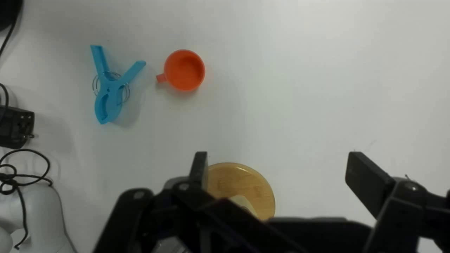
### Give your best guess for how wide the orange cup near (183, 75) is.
5.9 centimetres

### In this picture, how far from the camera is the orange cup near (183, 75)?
38.8 centimetres

